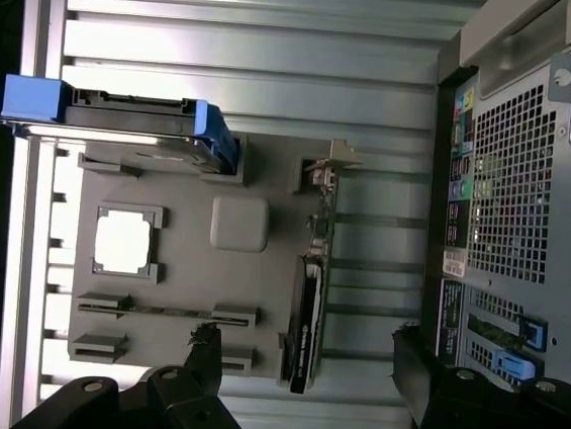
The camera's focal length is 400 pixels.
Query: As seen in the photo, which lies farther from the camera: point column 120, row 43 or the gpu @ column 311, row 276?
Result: Point column 120, row 43.
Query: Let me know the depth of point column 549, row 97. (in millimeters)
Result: Roughly 197 mm.
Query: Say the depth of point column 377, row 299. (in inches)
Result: Roughly 13.7 in.
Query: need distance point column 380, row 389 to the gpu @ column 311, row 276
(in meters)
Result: Roughly 0.152 m.
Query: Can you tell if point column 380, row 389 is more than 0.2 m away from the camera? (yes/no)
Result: Yes.
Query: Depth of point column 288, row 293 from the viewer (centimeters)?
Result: Roughly 34.2 cm.
